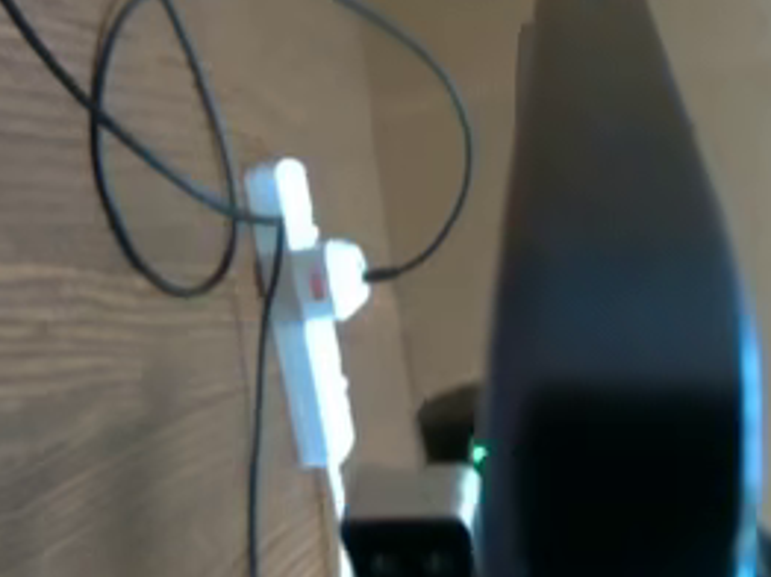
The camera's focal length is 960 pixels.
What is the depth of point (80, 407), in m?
0.403
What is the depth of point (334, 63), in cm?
85.0
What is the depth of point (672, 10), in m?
0.928
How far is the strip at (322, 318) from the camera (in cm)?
66.6
